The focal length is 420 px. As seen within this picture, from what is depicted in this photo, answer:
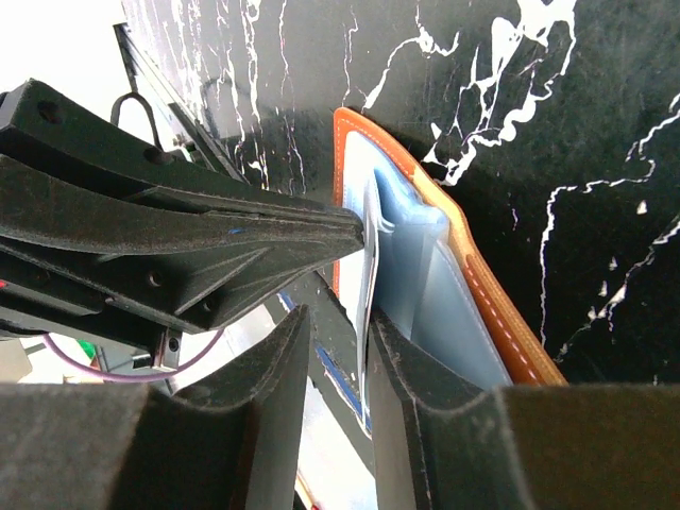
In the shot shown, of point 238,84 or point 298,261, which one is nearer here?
point 298,261

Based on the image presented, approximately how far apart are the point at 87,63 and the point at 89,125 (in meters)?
0.550

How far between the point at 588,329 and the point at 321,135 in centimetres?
13.5

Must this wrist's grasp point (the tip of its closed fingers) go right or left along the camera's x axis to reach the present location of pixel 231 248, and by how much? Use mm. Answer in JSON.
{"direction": "left", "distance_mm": 39}

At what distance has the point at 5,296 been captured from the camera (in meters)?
0.126

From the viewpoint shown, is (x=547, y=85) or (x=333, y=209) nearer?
(x=547, y=85)

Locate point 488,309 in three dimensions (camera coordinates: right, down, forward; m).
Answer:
(0.037, 0.013, 0.105)

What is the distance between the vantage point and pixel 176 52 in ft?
1.173

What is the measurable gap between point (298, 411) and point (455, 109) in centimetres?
9.4

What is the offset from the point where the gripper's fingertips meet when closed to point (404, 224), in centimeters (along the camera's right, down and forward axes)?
(2.0, -3.0, -2.7)

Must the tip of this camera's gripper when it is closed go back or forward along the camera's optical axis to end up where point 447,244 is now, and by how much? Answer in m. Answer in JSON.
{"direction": "back", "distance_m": 0.036}

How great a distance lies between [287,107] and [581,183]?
0.155m

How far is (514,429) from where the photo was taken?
0.032 metres

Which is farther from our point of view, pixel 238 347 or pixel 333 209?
pixel 238 347

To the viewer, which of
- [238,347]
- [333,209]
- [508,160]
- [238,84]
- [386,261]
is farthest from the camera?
[238,347]

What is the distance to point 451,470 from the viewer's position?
48 millimetres

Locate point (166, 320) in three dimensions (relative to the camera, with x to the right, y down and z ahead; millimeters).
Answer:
(-69, 24, 165)

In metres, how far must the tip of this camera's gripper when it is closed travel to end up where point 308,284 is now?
0.139

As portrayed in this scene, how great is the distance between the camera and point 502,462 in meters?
0.034

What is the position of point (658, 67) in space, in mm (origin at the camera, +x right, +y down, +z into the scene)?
(58, -35, 75)

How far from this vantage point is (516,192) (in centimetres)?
11.1

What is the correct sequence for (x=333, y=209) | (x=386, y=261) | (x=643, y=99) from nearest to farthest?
1. (x=643, y=99)
2. (x=386, y=261)
3. (x=333, y=209)

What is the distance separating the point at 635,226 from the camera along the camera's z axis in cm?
8.8

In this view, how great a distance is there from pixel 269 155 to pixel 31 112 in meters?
0.143

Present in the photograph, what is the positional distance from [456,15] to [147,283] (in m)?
0.133

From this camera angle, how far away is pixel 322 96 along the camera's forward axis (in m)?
0.179

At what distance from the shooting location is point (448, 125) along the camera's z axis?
0.124 m
